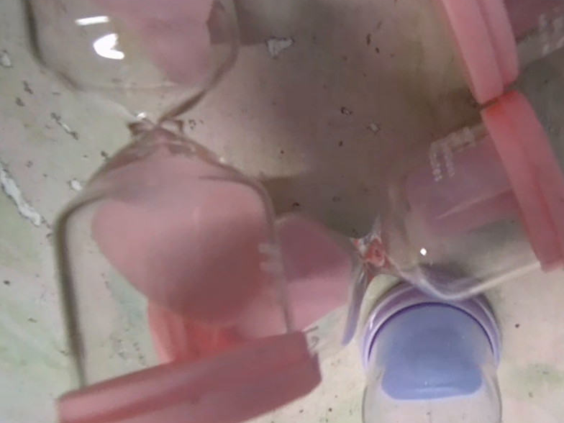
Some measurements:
sensor-to-point x=398, y=295 distance: 13.6 centimetres
closer: point x=340, y=61 or point x=144, y=62: point x=144, y=62
range point x=509, y=287 to point x=144, y=62: 11.0 centimetres
point x=509, y=287 depth: 13.6 centimetres
